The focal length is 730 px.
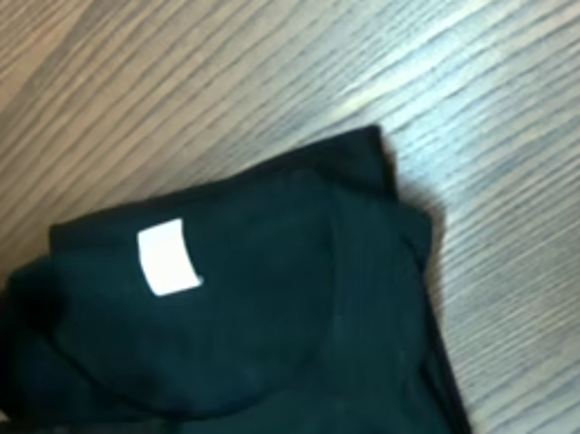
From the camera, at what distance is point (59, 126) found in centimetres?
41.5

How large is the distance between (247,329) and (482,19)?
189 mm

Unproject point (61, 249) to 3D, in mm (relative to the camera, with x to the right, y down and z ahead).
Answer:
(-123, 17, 398)

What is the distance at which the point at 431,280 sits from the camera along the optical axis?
0.361 metres

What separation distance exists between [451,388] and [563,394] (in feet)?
0.177

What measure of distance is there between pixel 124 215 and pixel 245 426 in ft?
0.417

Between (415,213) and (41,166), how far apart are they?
0.219 metres

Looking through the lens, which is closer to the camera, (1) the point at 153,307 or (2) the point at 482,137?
(2) the point at 482,137

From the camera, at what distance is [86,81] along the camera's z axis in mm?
406

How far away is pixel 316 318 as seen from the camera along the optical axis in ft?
1.182

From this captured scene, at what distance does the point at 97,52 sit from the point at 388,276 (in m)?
0.201

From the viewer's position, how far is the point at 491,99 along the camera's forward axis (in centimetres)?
34.0

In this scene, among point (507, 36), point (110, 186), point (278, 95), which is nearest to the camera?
point (507, 36)

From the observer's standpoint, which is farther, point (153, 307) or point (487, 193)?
point (153, 307)

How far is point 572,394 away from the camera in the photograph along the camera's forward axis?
1.136 feet

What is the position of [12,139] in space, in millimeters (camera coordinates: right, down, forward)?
(-160, -45, 426)

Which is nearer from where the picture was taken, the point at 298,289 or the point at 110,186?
the point at 298,289

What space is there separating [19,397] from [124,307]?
8.5cm

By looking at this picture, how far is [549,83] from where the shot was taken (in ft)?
1.084

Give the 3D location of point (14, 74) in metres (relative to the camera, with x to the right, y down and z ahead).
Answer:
(-0.157, -0.081, 0.420)

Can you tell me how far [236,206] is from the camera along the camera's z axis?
1.169 feet

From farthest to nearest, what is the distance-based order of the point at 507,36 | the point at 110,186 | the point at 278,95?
the point at 110,186, the point at 278,95, the point at 507,36

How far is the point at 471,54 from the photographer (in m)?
0.340
